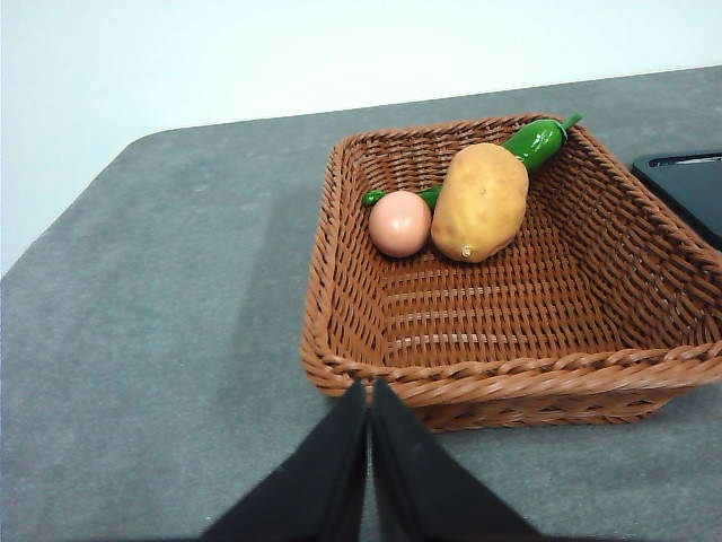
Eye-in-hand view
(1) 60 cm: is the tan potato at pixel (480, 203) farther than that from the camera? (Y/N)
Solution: N
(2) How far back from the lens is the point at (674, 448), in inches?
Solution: It's 9.1 in away.
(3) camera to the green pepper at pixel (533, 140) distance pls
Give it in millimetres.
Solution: Looks like 386 mm.
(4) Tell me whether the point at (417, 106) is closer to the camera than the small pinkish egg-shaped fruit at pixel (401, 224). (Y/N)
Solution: N
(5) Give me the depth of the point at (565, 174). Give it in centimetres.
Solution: About 38.1 cm from the camera.
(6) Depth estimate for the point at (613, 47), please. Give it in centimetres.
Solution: Roughly 67.6 cm from the viewpoint.
